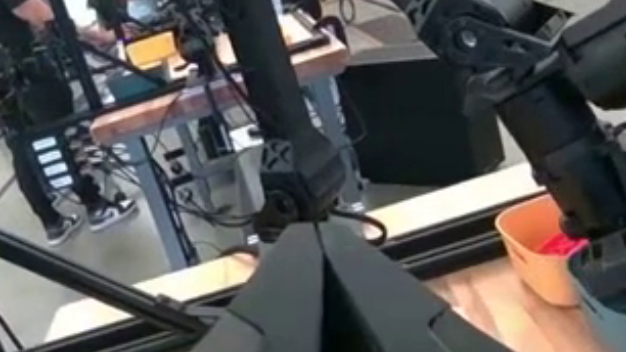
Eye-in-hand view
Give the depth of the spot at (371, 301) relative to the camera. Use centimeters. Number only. 7.8
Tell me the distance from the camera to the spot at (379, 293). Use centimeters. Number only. 7.9
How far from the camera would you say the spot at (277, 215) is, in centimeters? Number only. 68.1
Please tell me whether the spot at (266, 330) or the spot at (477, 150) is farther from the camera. spot at (477, 150)
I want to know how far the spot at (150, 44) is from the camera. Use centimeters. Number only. 212.6
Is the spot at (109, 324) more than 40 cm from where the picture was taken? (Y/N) Y
